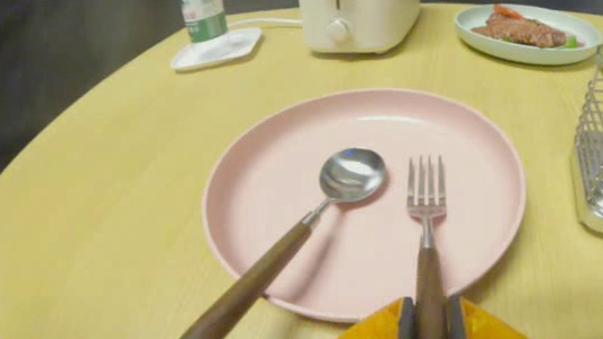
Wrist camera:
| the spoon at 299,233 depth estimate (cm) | 19.8 |
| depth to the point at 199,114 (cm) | 40.4 |
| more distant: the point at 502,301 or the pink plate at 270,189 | pink plate at 270,189 |
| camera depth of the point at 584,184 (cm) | 18.0 |
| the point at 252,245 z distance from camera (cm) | 23.0 |
